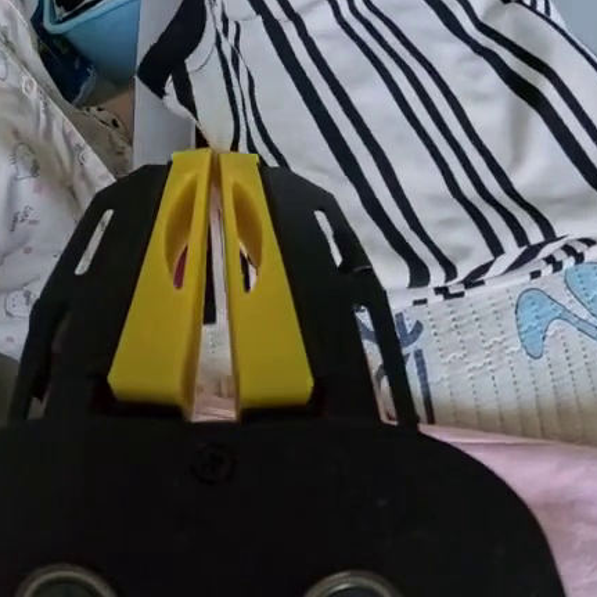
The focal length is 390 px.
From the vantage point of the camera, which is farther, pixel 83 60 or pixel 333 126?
pixel 83 60

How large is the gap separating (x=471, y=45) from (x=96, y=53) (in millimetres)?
866

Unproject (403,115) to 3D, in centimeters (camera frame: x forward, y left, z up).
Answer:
(25.0, -7.8, 12.0)

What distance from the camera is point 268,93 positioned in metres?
0.258

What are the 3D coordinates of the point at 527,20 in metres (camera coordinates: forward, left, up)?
(0.234, -0.196, 0.195)

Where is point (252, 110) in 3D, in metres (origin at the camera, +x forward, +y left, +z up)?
(0.257, 0.030, 0.134)

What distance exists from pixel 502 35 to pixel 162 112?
29.0 cm

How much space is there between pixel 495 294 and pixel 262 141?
18.5 centimetres

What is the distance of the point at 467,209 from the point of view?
241 millimetres

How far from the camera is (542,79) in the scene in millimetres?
231

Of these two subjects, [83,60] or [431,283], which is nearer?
[431,283]

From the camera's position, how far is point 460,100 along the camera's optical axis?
0.250m

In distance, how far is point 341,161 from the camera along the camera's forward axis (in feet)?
0.816

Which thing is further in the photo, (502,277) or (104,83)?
(104,83)

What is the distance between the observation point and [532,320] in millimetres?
239

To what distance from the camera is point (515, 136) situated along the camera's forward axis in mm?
241

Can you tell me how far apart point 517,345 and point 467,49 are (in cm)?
21.9

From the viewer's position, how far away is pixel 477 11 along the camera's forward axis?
0.850 ft

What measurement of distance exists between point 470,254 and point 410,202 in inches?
1.95

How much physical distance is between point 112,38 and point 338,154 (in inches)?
31.01

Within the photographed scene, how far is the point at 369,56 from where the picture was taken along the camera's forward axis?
25.9 cm
